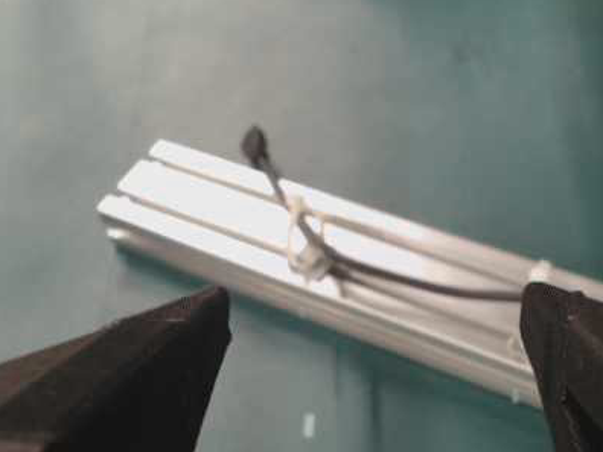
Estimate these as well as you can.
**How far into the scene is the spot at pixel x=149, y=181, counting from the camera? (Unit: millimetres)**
561 mm.

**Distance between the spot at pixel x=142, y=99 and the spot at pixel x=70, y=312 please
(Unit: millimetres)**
173 mm.

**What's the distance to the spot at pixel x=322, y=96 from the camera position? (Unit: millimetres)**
627 mm.

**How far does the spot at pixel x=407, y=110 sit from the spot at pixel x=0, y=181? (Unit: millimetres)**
254 mm.

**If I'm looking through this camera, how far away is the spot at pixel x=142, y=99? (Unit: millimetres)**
658 mm.

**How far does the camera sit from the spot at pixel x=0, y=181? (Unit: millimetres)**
629 mm.

